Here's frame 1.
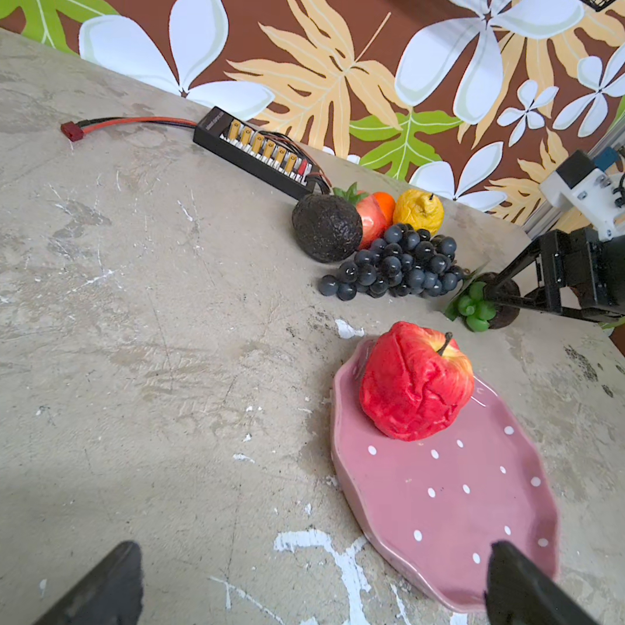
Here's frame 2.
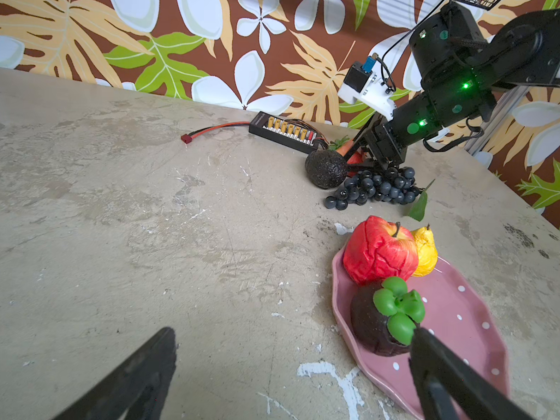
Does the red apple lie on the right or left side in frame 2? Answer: right
